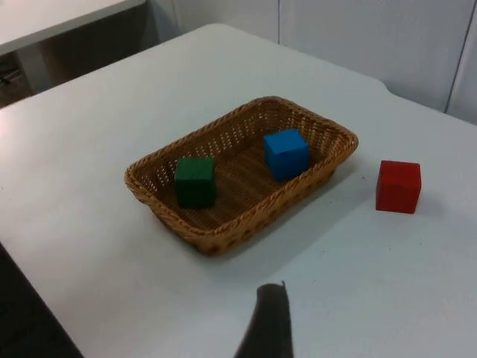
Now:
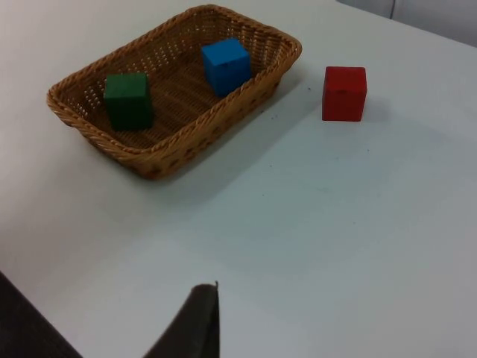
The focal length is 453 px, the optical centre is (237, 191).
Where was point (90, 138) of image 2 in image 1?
[160, 216]
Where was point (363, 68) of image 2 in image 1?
[418, 165]
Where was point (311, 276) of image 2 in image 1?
out of view
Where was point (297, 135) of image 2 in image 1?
[350, 223]
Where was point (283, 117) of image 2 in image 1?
[337, 204]
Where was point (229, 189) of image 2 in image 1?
[283, 272]
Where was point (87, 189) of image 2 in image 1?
[152, 261]
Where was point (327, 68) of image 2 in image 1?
[382, 162]
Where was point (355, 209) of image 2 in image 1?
[407, 303]
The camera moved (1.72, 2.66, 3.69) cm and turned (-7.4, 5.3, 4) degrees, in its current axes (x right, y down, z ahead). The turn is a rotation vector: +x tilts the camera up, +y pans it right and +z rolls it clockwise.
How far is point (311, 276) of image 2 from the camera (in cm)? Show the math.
Match in image 1: out of view, so can't triangulate
Depth by eye ≈ 44.1 cm
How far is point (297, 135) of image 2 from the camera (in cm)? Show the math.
Match in image 1: (350, 223)
Lens distortion: small
With the camera's turn undone = (350, 223) rotated by (7.4, -5.3, -4) degrees = (306, 158)
Disparity in y = 158 - 135 = 23 px
Pixels from centre = 158 - 191 = -33 px
Depth = (focal length * move down - pixels from centre * move ahead) / disparity = (453 * 2.66 - (-33) * 3.69) / 23 = (1204.98 - (-121.77)) / 23 = 1326.75 / 23 = 57.7 cm
